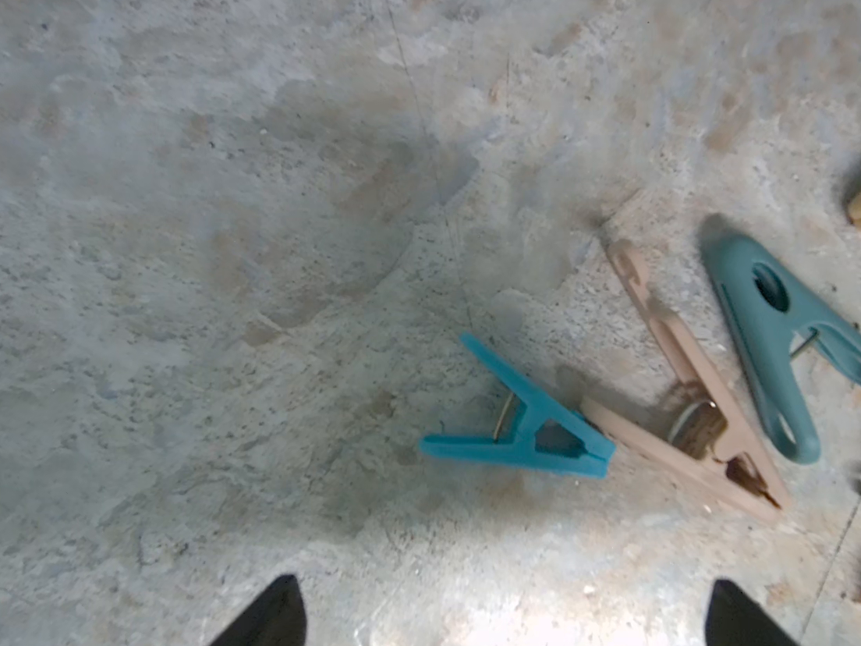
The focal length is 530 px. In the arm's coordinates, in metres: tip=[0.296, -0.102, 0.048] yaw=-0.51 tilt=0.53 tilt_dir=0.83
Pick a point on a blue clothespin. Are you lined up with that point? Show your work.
Blue clothespin: pixel (542, 420)
Spot straight below the gripper: (484, 510)
Offset right in the picture ≈ 0.014 m
Offset up in the picture ≈ 0.023 m
Picture right, in the arm's axes = (cos(yaw), sin(yaw)) = (cos(-0.51), sin(-0.51)) = (0.873, -0.488)
Picture up, in the arm's axes = (-sin(yaw), cos(yaw)) = (0.488, 0.873)
Move = offset right × picture right + offset up × picture up = 0.014 × (0.873, -0.488) + 0.023 × (0.488, 0.873) = (0.023, 0.013) m
Target = tip + move = (0.296, -0.102) + (0.023, 0.013) = (0.319, -0.089) m
Distance to move = √(0.023² + 0.013²) = 0.026 m
Lined up (within 0.02 m)? 0.026 ≥ 0.02, so no
